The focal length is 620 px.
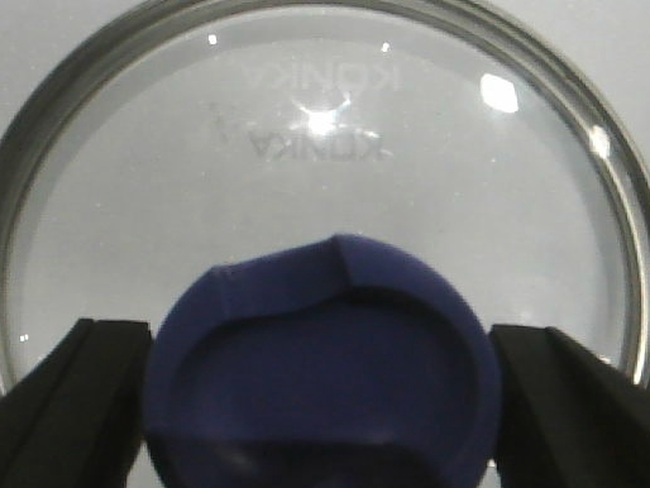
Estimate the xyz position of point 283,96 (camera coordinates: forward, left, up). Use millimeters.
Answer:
(156, 10, 37)

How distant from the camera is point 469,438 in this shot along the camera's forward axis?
0.105 metres

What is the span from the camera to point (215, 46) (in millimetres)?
154

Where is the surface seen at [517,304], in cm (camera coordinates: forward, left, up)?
(16.5, -5.1, -1.6)

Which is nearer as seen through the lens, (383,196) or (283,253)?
(283,253)

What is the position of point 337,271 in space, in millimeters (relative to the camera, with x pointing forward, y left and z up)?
(102, -2, -4)

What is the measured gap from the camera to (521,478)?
89mm

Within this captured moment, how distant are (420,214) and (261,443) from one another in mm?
78

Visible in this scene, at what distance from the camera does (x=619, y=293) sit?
165mm

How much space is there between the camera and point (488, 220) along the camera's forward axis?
0.531 feet

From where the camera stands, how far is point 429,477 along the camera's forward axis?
107 millimetres

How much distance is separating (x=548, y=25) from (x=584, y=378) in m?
0.099

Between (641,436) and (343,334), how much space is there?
0.045 meters

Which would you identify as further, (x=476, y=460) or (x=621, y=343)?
(x=621, y=343)

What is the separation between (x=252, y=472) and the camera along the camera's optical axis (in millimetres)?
106

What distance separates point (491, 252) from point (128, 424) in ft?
0.341

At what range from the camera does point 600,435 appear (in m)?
0.085

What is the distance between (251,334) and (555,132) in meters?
0.100

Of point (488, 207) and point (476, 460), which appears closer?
point (476, 460)

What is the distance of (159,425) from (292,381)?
0.074 ft

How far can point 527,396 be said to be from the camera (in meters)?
0.092
